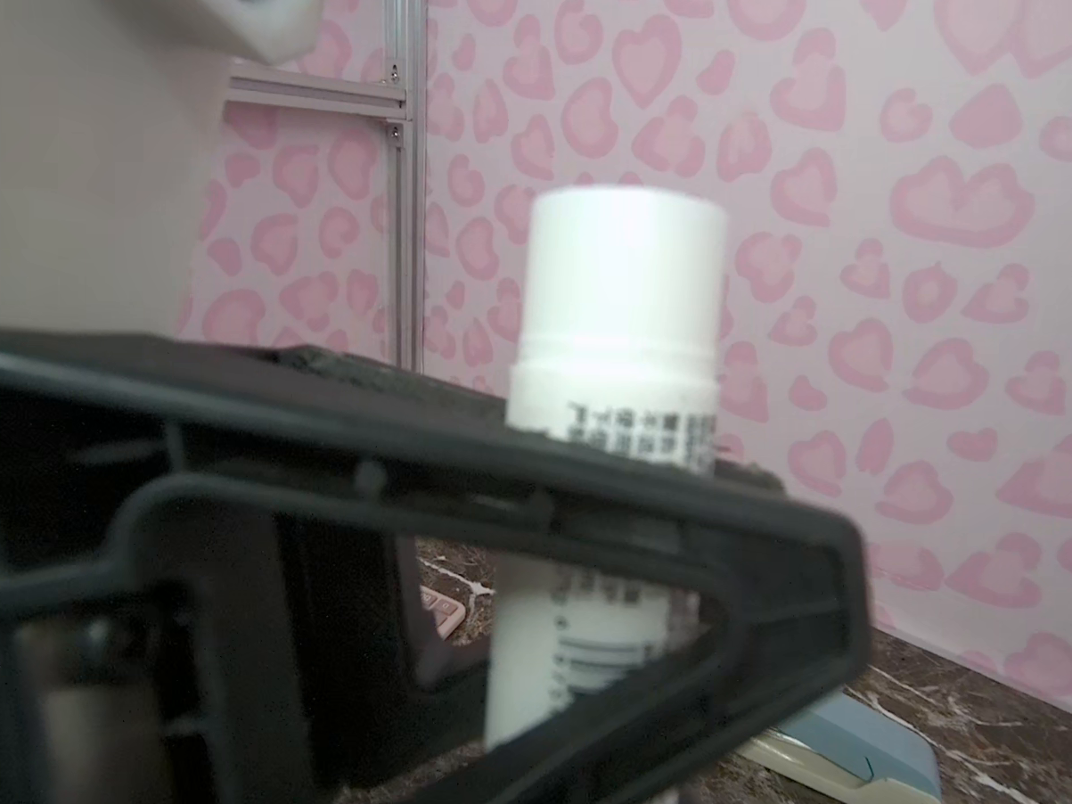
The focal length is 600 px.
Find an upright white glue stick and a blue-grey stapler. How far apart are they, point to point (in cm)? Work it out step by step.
Upright white glue stick: pixel (618, 321), depth ≈ 6.2 cm
Blue-grey stapler: pixel (855, 767), depth ≈ 41.2 cm
Difference in the image plane ≈ 30.5 cm
Depth difference = 41.2 − 6.2 = 35.0 cm
Total distance = √(difference in the image plane² + depth difference²) = √(30.5² + 35.0²) = 46.4 cm
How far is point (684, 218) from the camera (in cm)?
6.2
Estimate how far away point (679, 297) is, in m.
0.06
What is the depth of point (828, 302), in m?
0.57
